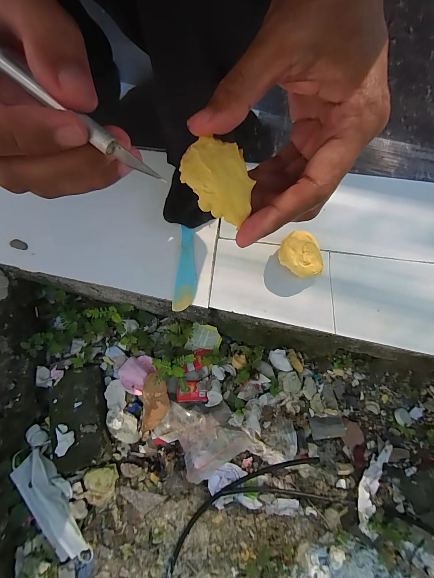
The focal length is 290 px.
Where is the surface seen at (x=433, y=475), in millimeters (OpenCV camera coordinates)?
(389, 334, 518)

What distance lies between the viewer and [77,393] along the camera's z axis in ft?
1.562

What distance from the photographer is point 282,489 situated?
50.9cm

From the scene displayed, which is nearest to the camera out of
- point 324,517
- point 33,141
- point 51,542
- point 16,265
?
point 33,141

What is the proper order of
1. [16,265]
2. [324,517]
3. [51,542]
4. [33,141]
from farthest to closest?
[324,517] → [51,542] → [16,265] → [33,141]

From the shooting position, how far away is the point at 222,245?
424 millimetres

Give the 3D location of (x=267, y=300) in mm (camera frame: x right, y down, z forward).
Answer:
(70, 16, 403)

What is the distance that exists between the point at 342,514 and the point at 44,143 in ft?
2.199

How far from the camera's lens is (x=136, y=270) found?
1.337 feet

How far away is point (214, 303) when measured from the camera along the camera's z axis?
1.324 ft

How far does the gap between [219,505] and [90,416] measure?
26.7 cm

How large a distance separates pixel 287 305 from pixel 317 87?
0.292m

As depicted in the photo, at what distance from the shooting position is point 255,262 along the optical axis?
1.371 ft

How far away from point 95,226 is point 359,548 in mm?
686

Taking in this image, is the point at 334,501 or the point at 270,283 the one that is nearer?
the point at 270,283

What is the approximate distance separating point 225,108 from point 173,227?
300mm

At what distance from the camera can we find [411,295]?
407 mm

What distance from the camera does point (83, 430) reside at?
46.3cm

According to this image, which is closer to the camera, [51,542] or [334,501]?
[51,542]

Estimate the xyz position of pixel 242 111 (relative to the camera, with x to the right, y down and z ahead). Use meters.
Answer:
(0.012, -0.085, 0.138)

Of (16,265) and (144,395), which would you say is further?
(144,395)

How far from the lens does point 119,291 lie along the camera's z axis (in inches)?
16.34

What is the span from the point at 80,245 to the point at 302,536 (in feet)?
2.015
